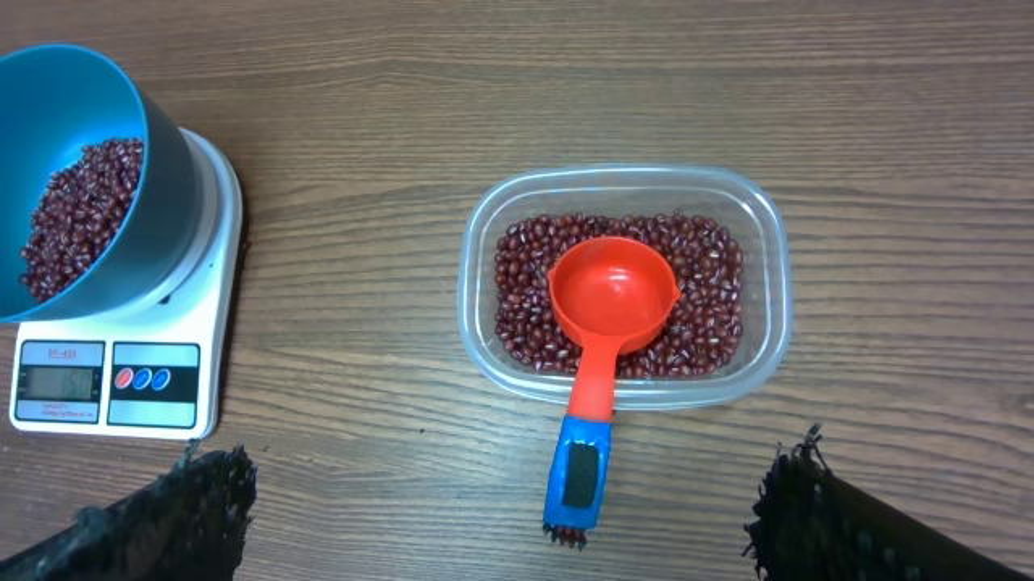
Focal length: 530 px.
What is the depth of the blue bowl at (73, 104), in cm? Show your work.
Actual size ≈ 15.1 cm
Edge pixels: (100, 55), (100, 310)
Apparent size = 310 − 55 = 255 px
Distance from the camera = focal length × actual size ÷ apparent size = 530 × 15.1 ÷ 255 = 31.4 cm
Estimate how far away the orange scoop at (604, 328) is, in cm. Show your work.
Actual size ≈ 5.4 cm
Edge pixels: (551, 298), (639, 348)
Apparent size = √((639 − 551)² + (348 − 298)²) = 101 px
Distance from the camera = focal length × actual size ÷ apparent size = 530 × 5.4 ÷ 101 = 28.3 cm
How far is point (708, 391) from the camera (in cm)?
24.1
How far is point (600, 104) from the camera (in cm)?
36.4
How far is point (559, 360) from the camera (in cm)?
29.3
